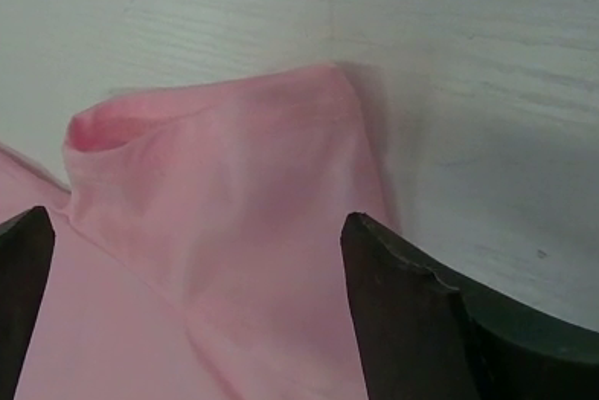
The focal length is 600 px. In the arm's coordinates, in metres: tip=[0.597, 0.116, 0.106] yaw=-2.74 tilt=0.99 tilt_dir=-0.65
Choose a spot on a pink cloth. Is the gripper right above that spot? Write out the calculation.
Pink cloth: pixel (192, 385)
Spot straight below the gripper: (343, 190)
Offset right in the picture ≈ -0.074 m
Offset up in the picture ≈ -0.096 m
Picture right, in the arm's axes = (cos(yaw), sin(yaw)) = (cos(-2.74), sin(-2.74)) = (-0.920, -0.391)
Picture up, in the arm's axes = (-sin(yaw), cos(yaw)) = (0.391, -0.920)
Move = offset right * picture right + offset up * picture up = -0.074 * (-0.920, -0.391) + (-0.096) * (0.391, -0.920) = (0.031, 0.117) m
Target = tip + move = (0.597, 0.116) + (0.031, 0.117) = (0.628, 0.233) m
Distance to move = sqrt(0.031^2 + 0.117^2) = 0.121 m
Lined up (within 0.02 m)? 0.121 >= 0.02, so no
